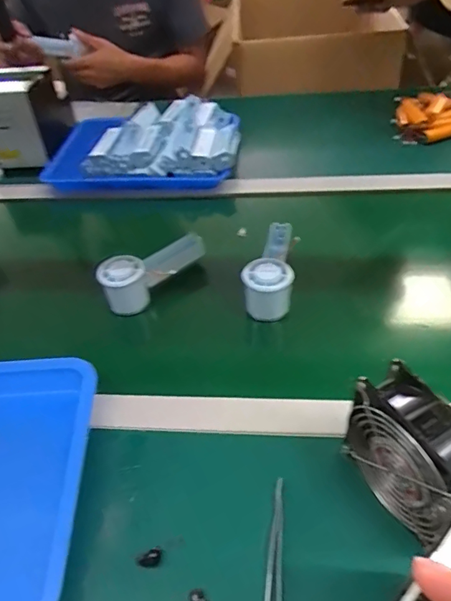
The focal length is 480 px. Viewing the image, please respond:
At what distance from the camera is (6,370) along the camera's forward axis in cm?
51.7

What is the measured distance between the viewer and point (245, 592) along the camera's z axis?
1.316 feet

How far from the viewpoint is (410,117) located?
0.901 metres

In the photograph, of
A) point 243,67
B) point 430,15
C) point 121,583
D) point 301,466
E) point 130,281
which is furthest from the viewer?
point 430,15

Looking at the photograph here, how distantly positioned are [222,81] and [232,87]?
41 mm

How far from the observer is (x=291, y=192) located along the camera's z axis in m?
0.792

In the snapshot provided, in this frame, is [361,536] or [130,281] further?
[130,281]

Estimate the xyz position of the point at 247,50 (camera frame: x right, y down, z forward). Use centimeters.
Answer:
(4.9, -55.5, 107.8)

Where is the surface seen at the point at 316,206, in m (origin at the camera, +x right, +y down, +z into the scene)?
(0.169, -0.174, 0.898)

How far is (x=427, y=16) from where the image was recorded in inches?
49.44

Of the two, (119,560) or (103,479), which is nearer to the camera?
(119,560)

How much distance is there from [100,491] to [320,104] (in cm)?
91.3

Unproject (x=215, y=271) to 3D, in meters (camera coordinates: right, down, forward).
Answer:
(-0.014, -0.041, 0.667)

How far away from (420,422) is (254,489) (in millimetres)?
165

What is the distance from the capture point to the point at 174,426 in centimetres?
49.4

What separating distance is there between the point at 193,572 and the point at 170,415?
15.0cm

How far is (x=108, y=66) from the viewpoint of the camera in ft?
3.484

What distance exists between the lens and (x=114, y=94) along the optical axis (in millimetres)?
1172

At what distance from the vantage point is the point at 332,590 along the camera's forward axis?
0.379 metres

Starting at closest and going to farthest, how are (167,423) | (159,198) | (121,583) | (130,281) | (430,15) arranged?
(121,583), (167,423), (130,281), (159,198), (430,15)

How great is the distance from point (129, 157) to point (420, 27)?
0.929 metres

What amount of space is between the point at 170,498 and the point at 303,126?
2.745 feet

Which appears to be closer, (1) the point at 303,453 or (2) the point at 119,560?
(2) the point at 119,560
